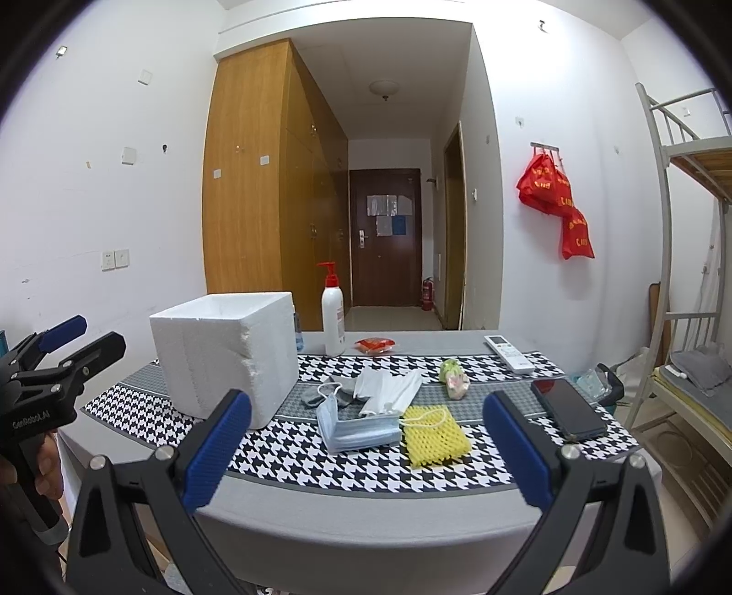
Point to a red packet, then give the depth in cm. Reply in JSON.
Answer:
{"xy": [374, 344], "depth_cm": 60.5}

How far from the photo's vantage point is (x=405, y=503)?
228 mm

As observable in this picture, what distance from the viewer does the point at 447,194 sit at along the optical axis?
271.0 cm

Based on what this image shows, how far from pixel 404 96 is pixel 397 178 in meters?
1.510

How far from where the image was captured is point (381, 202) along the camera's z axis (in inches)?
152.33

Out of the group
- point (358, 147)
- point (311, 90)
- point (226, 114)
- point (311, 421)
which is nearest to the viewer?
point (311, 421)

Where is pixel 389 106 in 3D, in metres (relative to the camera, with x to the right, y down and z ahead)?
(0.257, -2.326, 2.556)

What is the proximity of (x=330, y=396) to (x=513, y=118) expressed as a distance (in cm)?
169.8

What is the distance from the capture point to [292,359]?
1.537ft

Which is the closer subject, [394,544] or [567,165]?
[394,544]

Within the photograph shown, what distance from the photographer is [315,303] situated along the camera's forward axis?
238.6 cm

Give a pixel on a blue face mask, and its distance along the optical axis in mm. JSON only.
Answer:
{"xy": [355, 428], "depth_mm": 310}

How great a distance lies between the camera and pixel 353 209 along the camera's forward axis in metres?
3.933

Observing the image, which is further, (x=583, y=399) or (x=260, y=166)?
(x=260, y=166)

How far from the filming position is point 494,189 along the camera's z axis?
141.3 cm

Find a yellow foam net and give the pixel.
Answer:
(435,435)

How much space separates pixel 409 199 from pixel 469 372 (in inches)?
148.46

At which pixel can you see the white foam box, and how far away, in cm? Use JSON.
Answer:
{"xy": [224, 353], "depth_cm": 31.7}

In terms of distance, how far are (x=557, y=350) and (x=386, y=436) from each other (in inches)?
64.17

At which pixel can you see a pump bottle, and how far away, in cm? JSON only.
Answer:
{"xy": [333, 316], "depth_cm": 57.7}

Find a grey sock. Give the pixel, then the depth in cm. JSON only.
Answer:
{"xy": [312, 397], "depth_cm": 41.5}

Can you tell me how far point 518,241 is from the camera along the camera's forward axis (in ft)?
4.382

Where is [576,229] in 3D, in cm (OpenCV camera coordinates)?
(116.1, -45.4, 118.3)
